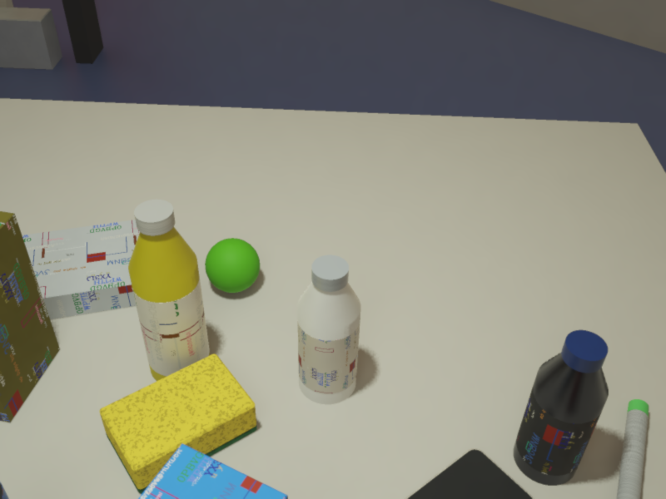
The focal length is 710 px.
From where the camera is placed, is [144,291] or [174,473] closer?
[174,473]

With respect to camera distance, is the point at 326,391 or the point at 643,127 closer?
the point at 326,391

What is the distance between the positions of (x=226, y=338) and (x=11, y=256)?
0.214 metres

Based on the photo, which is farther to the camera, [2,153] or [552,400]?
[2,153]

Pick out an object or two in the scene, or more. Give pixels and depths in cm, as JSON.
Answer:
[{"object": "bottle", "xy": [166, 292], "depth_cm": 57.4}, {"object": "sponge", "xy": [178, 417], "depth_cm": 58.1}]

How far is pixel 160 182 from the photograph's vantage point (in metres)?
0.899

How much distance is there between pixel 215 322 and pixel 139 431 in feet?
0.544

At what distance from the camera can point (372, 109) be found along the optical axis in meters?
2.769

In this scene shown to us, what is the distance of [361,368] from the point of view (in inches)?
26.49

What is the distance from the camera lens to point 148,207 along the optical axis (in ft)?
1.831

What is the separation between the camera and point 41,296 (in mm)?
634

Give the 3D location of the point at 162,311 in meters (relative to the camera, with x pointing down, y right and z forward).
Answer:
(0.051, -0.141, 0.587)

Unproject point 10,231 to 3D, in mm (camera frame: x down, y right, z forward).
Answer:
(-14, -261, 574)

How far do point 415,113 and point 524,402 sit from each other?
2.213 metres

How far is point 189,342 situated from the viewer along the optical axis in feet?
2.034

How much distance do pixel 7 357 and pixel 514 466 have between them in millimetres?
435

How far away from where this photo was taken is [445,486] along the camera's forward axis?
0.569 metres

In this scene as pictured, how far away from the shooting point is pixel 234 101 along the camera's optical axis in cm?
279.6
